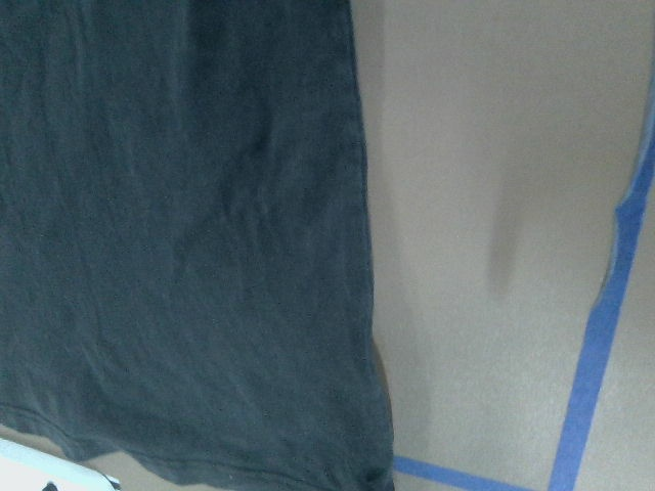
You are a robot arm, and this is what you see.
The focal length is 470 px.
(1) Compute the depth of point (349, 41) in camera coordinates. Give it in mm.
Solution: Point (349, 41) sits about 173 mm away.
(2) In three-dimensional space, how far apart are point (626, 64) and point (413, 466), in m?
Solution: I'd say 0.191 m.
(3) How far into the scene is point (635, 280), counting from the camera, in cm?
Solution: 16.8 cm from the camera.
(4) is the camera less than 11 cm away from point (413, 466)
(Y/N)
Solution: N
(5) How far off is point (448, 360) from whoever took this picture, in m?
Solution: It's about 0.205 m away.
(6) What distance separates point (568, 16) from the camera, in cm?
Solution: Point (568, 16) sits about 14.9 cm away.
